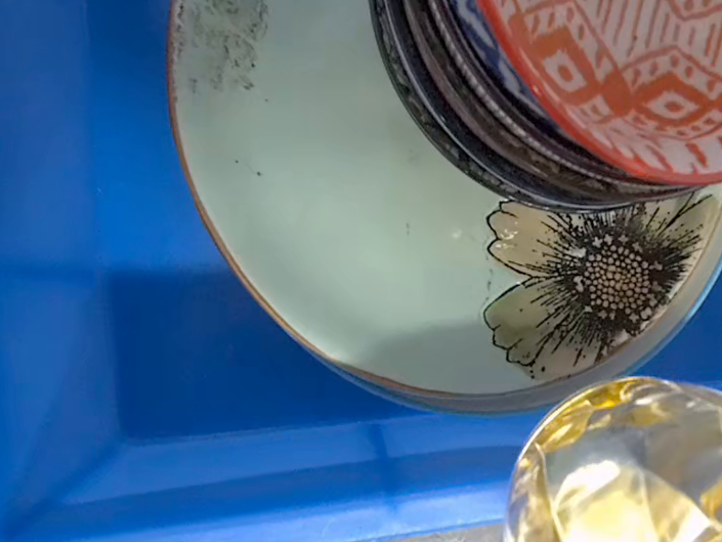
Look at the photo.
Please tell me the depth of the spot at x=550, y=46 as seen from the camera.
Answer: It's about 0.171 m away.
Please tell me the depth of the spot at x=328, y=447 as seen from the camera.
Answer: It's about 0.242 m away.
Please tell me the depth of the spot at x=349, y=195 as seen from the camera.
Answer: It's about 0.248 m away.
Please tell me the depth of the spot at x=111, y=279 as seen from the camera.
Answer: It's about 0.276 m away.
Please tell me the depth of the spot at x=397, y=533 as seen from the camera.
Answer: It's about 0.188 m away.
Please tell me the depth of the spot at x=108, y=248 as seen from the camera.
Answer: It's about 0.276 m away.
